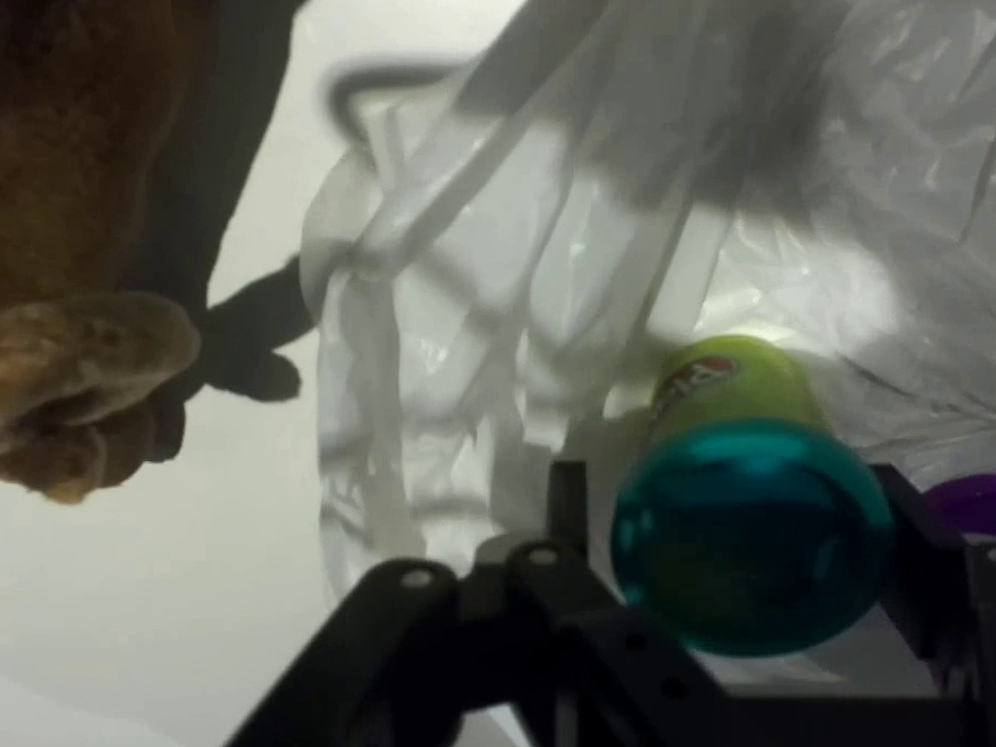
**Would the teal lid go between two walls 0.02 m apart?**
no

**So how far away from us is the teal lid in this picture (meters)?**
approx. 0.142 m

